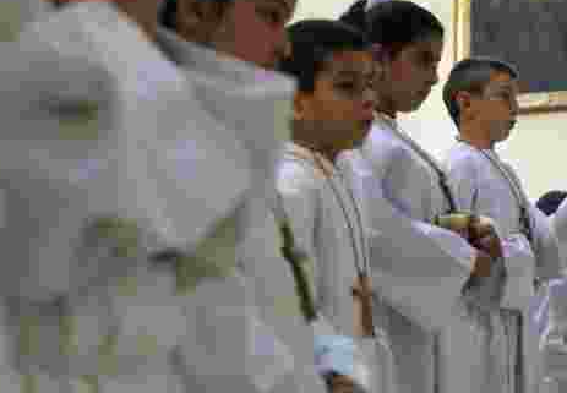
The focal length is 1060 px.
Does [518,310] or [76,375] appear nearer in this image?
[76,375]

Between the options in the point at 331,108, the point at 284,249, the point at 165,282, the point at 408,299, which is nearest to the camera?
the point at 165,282

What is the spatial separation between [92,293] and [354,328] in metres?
1.39

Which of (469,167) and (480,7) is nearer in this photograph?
(469,167)

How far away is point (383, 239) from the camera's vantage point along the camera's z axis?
2.97m

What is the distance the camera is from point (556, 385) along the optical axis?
4.91 m

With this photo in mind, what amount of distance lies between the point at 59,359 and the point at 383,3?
247 cm

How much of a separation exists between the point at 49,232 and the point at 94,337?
16 centimetres

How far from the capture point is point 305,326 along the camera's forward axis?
1703 mm

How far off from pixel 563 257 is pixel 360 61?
7.13ft

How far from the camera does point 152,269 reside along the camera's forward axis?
109 centimetres

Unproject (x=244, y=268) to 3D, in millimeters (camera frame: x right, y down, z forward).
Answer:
(-57, 104, 1525)

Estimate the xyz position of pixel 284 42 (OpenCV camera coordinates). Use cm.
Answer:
(0, -27, 182)

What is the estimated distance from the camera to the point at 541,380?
4.02 meters

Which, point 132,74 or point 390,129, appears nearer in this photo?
point 132,74

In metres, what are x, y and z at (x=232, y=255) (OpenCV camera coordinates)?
(-0.06, 0.06, 1.13)

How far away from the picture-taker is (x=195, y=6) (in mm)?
1758

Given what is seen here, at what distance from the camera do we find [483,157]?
13.1 feet

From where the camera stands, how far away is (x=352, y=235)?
2.46 m

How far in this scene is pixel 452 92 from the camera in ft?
13.6

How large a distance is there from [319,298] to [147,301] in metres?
1.19

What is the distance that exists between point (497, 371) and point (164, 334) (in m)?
2.87

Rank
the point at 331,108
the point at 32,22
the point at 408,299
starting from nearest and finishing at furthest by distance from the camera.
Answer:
the point at 32,22 < the point at 331,108 < the point at 408,299
